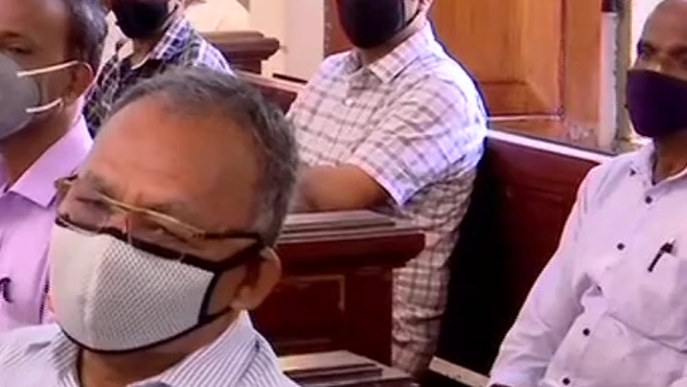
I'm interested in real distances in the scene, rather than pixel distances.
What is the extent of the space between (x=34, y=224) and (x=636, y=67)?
88cm

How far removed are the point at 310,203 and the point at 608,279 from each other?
614 millimetres

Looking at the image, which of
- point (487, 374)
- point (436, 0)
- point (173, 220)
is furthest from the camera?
point (436, 0)

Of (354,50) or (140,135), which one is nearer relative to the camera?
(140,135)

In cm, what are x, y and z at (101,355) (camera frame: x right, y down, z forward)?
(-21, 14, 173)

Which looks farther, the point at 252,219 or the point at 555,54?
the point at 555,54

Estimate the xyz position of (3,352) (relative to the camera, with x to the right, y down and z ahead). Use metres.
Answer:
(-0.31, 0.15, 1.85)

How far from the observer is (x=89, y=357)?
1766 mm

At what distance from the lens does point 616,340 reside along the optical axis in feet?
9.23

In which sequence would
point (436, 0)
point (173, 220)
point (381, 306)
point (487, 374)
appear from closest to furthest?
point (173, 220), point (381, 306), point (487, 374), point (436, 0)

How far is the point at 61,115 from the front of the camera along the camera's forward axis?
2676mm

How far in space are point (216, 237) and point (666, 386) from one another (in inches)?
47.5

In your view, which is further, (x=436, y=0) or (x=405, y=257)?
(x=436, y=0)

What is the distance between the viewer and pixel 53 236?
5.79 ft

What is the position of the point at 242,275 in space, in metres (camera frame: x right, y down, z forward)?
(-0.09, 0.07, 1.72)

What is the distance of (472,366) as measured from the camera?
139 inches

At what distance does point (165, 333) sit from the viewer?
1.71m

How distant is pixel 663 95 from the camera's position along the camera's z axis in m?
2.80

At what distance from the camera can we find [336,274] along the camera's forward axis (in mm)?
2578

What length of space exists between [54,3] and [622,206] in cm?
85

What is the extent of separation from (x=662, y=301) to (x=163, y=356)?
1187 millimetres

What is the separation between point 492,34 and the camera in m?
5.20

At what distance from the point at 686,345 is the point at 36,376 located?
122cm
